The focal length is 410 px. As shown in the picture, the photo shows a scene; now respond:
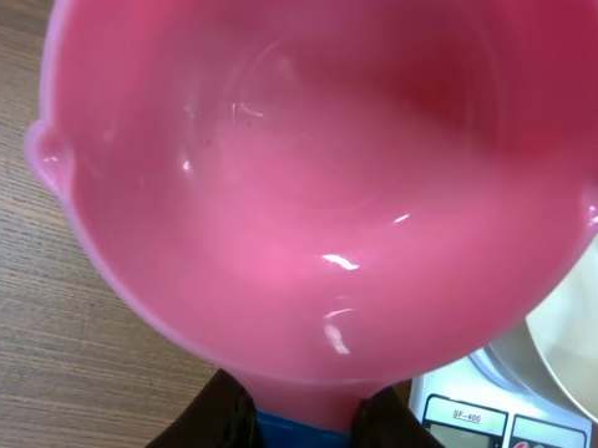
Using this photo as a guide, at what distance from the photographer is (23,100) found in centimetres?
26.8

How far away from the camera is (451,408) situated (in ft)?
0.904

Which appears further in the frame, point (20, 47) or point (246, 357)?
point (20, 47)

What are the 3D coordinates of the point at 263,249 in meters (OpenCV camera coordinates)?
(-0.008, 0.006, 0.094)

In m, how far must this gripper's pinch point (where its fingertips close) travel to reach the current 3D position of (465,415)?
0.238

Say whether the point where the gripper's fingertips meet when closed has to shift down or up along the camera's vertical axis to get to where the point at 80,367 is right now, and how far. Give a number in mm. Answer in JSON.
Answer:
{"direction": "down", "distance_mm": 52}

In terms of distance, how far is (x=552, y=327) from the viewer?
299mm

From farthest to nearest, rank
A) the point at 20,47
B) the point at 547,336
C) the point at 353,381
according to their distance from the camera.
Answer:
1. the point at 547,336
2. the point at 20,47
3. the point at 353,381

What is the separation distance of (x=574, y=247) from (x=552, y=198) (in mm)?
12

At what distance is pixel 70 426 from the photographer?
0.761 feet

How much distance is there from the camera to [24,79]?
0.271 metres

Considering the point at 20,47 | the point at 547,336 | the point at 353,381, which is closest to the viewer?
the point at 353,381

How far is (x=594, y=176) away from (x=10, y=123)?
312mm

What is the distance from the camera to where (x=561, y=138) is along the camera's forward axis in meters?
0.088

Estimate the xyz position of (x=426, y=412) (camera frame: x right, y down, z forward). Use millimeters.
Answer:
(86, 128, 270)

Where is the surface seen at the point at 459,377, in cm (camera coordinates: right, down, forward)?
(11.3, 10.8, 28.2)

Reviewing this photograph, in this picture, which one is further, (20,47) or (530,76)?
(20,47)

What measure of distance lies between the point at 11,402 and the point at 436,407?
26.1 cm

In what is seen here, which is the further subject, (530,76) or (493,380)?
(493,380)

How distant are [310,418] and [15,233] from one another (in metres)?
0.248

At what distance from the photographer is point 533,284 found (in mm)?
89

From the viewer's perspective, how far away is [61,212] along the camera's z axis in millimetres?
258

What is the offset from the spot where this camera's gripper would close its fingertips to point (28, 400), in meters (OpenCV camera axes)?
(-0.154, 0.067, 0.134)

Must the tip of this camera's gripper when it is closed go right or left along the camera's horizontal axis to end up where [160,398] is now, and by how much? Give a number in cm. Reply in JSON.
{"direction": "left", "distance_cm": 8.5}

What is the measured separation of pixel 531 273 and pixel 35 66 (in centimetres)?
32.0

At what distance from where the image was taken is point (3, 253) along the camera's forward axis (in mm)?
243

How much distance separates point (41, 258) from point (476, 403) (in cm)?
30.4
